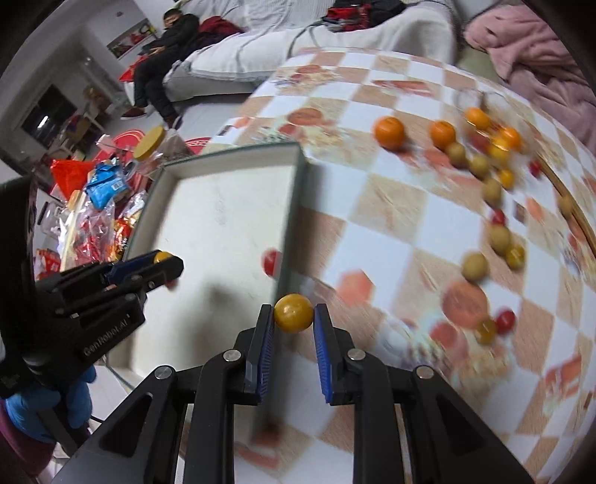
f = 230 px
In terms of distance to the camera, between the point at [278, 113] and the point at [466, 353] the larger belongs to the point at [278, 113].
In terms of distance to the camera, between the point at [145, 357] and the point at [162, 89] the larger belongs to the point at [162, 89].
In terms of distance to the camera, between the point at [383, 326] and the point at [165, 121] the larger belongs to the point at [165, 121].
